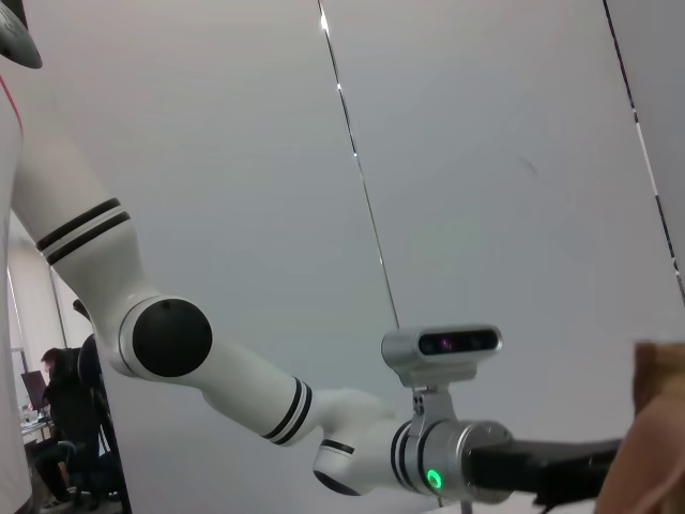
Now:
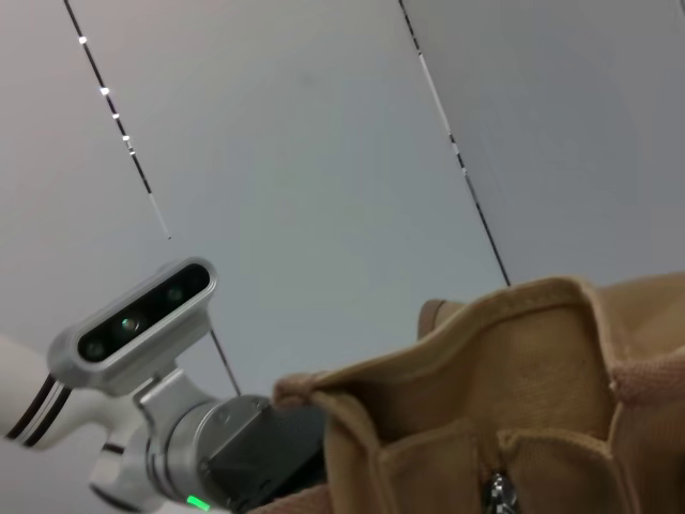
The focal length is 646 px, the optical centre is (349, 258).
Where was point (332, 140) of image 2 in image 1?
[543, 226]
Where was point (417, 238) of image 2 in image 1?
[615, 329]
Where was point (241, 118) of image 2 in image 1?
[463, 197]
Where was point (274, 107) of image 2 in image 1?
[494, 190]
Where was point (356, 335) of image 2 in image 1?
[542, 413]
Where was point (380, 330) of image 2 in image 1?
[566, 412]
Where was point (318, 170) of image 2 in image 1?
[526, 251]
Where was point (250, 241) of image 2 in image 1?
[455, 307]
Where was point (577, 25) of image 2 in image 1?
out of view
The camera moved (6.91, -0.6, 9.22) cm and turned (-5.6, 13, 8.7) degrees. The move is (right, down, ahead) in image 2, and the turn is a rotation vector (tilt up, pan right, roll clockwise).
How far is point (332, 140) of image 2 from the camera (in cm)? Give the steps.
Match in image 1: (543, 226)
Lens distortion: small
Without the rotation = (543, 226) rotated by (5.6, -13, -8.7) degrees = (381, 147)
Parallax in x = 381 - 332 = 49 px
Pixels from centre = 381 - 349 = 32 px
Depth = (focal length · move right - pixels from centre · move ahead) / parallax = (646 · 6.91 - 32 · 9.22) / 49 = (4463.86 - 295.04) / 49 = 4168.82 / 49 = 85.1 cm
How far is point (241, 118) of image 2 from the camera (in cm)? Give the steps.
Match in image 1: (463, 197)
Lens distortion: small
Without the rotation = (463, 197) rotated by (5.6, -13, -8.7) degrees = (301, 128)
Parallax in x = 301 - 241 = 60 px
Pixels from centre = 301 - 349 = -48 px
Depth = (focal length · move right - pixels from centre · move ahead) / parallax = (646 · 6.91 - (-48) · 9.22) / 60 = (4463.86 - (-442.56)) / 60 = 4906.42 / 60 = 81.8 cm
